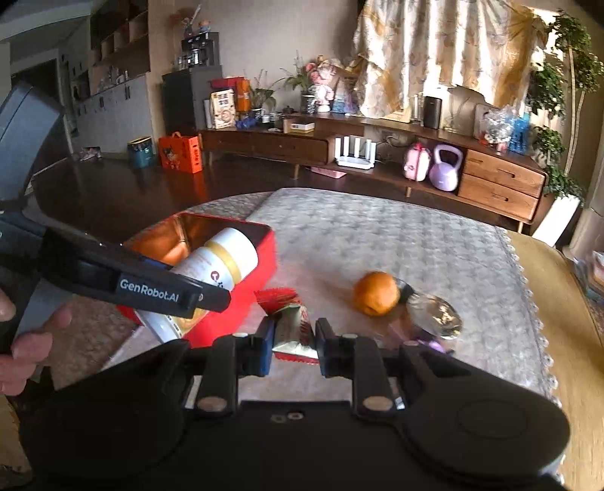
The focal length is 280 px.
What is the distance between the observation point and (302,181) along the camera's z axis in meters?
1.981

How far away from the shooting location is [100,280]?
0.097 metres

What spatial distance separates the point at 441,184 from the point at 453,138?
304 millimetres

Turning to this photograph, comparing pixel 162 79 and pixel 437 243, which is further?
pixel 162 79

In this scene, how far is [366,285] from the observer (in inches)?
12.67

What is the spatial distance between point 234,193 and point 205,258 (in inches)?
69.50

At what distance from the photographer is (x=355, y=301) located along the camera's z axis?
33.4cm

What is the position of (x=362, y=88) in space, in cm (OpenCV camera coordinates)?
(42.8, -110.0, 155.4)

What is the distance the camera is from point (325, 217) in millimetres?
538

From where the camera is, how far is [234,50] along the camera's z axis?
6.274ft

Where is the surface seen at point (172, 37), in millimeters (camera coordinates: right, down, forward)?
(-1252, -2224, 1982)

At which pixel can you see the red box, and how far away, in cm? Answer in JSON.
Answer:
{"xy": [245, 301], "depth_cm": 33.6}

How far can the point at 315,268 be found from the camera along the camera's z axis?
0.422 m

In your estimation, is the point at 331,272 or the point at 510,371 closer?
the point at 510,371

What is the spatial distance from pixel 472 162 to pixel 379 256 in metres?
1.304

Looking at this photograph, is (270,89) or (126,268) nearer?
(126,268)

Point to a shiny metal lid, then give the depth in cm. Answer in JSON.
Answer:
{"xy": [434, 312], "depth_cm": 30.6}

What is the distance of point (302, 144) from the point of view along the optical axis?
1.780 m

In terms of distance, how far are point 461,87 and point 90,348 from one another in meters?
2.078
